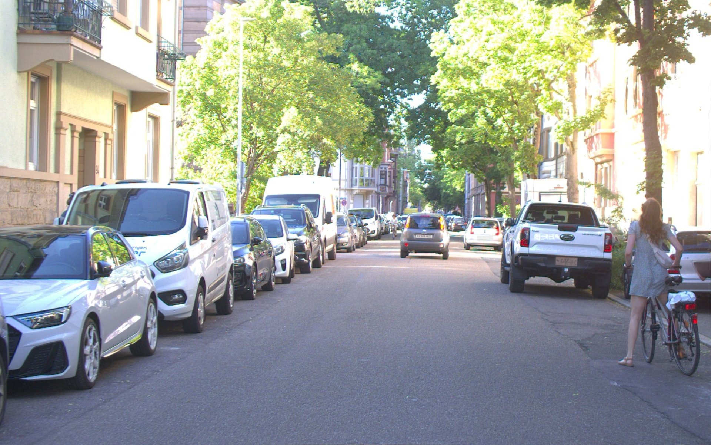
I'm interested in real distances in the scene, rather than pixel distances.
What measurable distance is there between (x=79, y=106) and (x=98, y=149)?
2.40 metres

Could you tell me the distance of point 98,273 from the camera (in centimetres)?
1167

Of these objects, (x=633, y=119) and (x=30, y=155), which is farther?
(x=633, y=119)

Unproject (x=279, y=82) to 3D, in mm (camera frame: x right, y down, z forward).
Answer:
(-3124, -5675, 53652)

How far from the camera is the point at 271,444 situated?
8472 millimetres

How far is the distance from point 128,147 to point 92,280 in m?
19.8

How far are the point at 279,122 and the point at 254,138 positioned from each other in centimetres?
142

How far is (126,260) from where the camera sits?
1267cm

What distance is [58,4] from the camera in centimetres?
2291

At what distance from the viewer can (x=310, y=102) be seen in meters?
55.0

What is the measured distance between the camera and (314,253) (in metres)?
31.7

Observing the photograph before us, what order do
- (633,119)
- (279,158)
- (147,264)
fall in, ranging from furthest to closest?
(279,158), (633,119), (147,264)

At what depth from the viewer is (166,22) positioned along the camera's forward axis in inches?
1158

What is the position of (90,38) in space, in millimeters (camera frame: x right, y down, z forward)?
(-4782, -3248, 23118)

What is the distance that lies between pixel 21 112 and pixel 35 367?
12.8 m

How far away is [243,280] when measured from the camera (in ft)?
64.5

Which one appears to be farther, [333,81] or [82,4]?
[333,81]

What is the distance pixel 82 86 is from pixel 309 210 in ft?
30.1

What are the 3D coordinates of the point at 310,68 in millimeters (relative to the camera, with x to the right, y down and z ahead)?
(-1817, -6284, 53896)

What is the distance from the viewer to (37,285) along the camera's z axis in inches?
445

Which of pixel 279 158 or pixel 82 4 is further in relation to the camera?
pixel 279 158

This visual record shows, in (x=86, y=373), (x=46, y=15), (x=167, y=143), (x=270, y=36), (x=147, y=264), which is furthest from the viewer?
(x=270, y=36)

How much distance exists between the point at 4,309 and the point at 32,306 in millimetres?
1557
